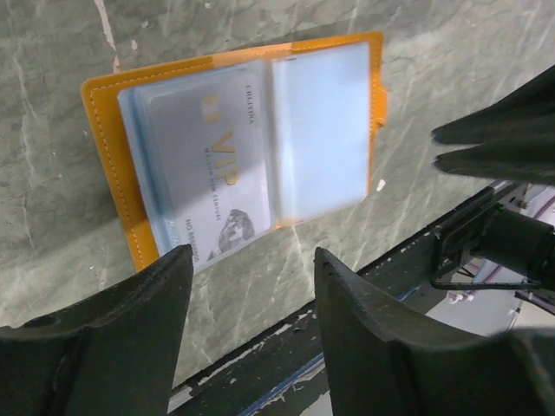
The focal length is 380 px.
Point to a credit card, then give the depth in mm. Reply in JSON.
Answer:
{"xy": [205, 173], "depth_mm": 172}

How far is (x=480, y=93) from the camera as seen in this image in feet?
1.104

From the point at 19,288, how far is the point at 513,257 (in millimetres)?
437

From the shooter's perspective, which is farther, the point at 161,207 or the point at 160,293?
the point at 161,207

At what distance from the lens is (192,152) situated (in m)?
0.164

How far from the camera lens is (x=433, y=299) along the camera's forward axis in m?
0.438

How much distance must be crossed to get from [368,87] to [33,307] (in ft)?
0.651

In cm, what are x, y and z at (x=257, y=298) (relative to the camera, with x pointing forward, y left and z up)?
(24.8, 1.3, -6.0)

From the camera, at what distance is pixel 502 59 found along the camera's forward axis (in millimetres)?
339

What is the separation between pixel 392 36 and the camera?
0.775ft

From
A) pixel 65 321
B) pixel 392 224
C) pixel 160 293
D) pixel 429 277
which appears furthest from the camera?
pixel 429 277

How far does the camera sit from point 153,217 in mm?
165

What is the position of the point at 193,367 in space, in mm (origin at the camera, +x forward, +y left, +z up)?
(234, 53, -101)

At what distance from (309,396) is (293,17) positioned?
0.304m

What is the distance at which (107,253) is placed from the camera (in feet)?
0.556

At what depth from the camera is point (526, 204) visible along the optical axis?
49.5 cm

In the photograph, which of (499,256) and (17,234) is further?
(499,256)

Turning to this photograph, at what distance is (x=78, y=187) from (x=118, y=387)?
3.99 inches
